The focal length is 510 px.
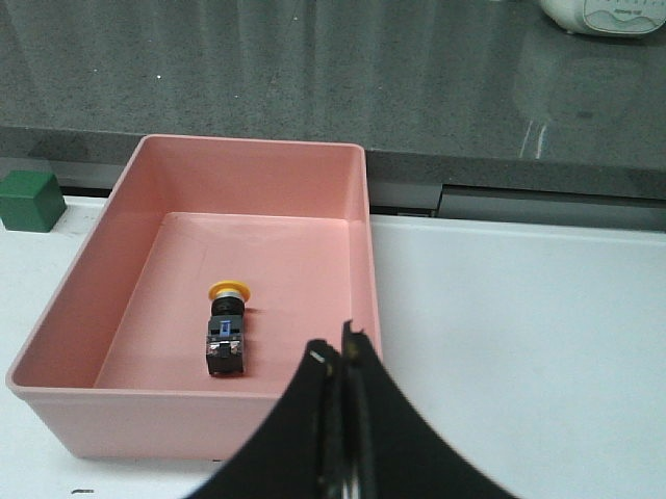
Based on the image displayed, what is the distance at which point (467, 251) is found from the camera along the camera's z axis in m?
0.584

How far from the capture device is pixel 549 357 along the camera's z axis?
18.74 inches

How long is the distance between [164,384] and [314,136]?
30.8 cm

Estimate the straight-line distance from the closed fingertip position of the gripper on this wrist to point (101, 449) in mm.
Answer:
330

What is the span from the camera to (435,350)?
47.6 cm

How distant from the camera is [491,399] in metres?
0.440

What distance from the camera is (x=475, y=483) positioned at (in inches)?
2.44

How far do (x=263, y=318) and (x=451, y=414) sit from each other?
0.620 ft

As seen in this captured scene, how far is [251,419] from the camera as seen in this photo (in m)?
0.339

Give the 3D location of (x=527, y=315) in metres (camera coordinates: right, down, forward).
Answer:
(0.197, 0.078, 0.514)

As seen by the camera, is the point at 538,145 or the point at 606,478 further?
the point at 538,145

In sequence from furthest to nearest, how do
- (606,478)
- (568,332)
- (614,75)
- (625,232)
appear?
(614,75)
(625,232)
(568,332)
(606,478)

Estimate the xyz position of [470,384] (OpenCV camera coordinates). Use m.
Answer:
(0.123, 0.129, 0.451)

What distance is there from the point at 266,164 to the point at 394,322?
219 millimetres

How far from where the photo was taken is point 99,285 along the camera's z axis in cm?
43.8

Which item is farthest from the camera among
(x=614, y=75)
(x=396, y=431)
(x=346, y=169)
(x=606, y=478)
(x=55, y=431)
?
(x=614, y=75)

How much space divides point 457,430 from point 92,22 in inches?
31.71

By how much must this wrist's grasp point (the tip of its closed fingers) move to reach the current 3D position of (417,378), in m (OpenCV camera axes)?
(0.074, 0.093, 0.336)

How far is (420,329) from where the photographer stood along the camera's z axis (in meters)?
0.494

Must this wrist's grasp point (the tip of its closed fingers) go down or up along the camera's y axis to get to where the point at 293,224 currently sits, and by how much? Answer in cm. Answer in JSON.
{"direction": "up", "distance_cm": 4.8}

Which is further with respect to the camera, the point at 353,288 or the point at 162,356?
the point at 353,288

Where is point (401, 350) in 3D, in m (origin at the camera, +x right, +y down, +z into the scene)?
(0.066, 0.105, 0.474)

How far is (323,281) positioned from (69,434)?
10.39 inches

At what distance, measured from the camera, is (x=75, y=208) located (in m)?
0.609

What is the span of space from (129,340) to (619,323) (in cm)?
46.9

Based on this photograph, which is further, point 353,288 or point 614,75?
point 614,75

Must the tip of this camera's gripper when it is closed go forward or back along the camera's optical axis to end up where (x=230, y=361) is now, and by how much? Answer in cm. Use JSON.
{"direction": "forward", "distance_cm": 30.9}
